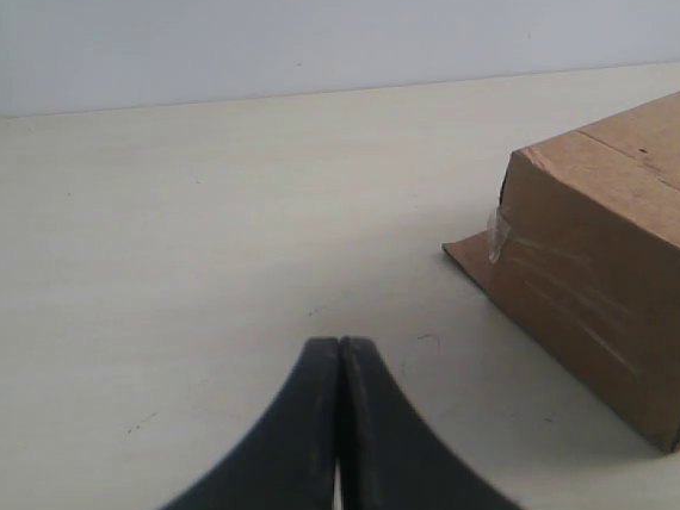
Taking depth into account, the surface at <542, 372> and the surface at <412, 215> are 17 cm apart.
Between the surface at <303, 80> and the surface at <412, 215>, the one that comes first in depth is the surface at <412, 215>.
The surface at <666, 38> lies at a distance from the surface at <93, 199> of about 62 cm.
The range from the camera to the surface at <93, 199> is 51 cm.
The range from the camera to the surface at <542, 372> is 33 cm.
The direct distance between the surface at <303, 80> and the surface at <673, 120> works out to 42 cm.
